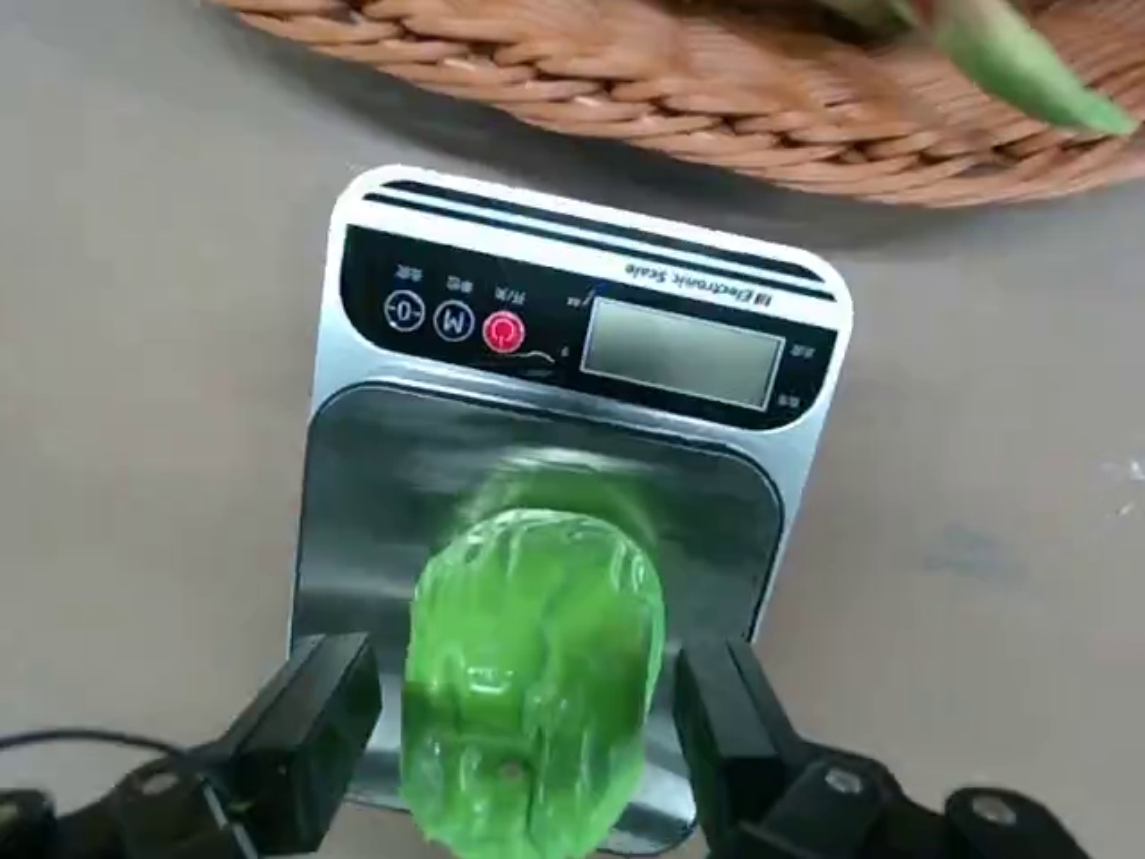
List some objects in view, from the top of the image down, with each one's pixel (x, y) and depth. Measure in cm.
1. green vegetable: [990, 42], 10.7 cm
2. brown wicker basket: [764, 90], 14.5 cm
3. silver electronic scale: [482, 348], 19.8 cm

